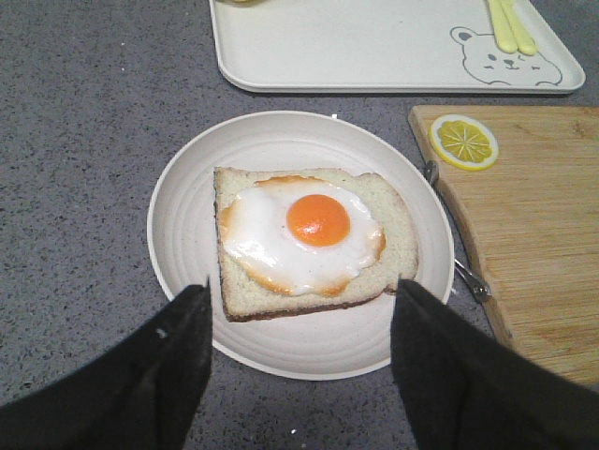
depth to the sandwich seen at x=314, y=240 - 0.29 m
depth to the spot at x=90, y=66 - 0.38 m
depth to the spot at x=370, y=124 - 0.40 m
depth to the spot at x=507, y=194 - 0.36 m
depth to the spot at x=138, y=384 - 0.07 m
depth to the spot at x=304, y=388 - 0.26 m
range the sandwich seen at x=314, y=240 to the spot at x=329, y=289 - 0.03 m
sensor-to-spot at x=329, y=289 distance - 0.28 m
